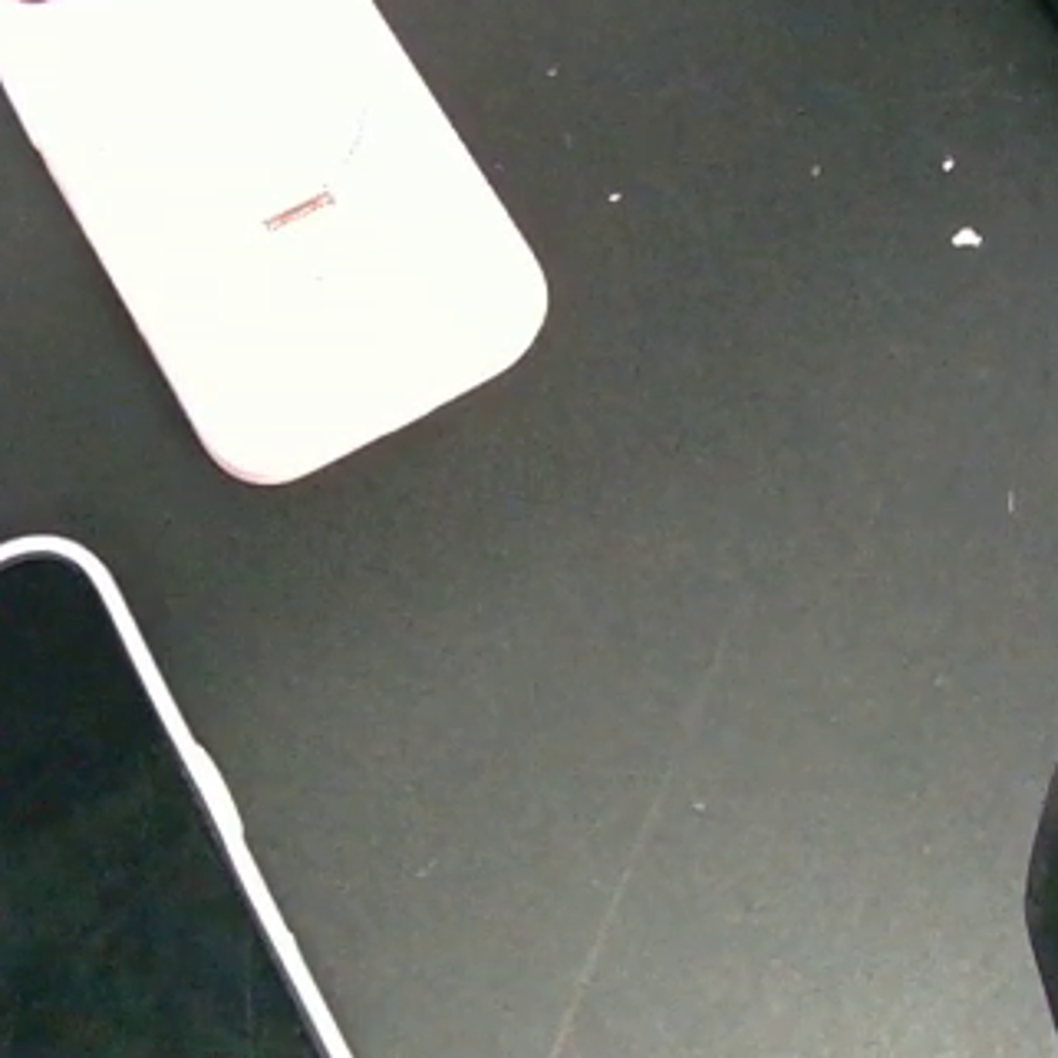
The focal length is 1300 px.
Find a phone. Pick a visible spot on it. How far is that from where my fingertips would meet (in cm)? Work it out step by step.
Where the fingertips would meet: at (440, 834), depth ≈ 9.6 cm
Phone: at (321, 271), depth ≈ 25.8 cm
Forward = object depth - fingertip depth = 25.8 - 9.6 = 16.2 cm
Right of the fingertips ≈ -2.3 cm
Down from the fingertips ≈ -5.6 cm
Distance = √(forward² + right² + down²) = √(16.2² + (-2.3)² + (-5.6)²) = 17.3 cm
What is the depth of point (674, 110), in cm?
28.7
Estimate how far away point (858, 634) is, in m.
0.258
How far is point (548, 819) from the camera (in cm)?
24.1
